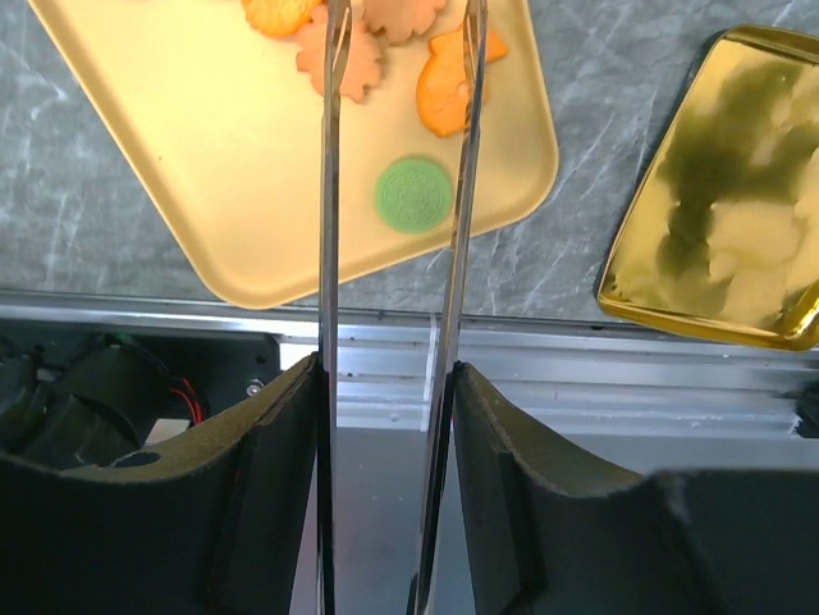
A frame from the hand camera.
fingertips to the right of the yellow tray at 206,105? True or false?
True.
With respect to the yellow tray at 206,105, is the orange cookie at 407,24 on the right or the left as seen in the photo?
Right.
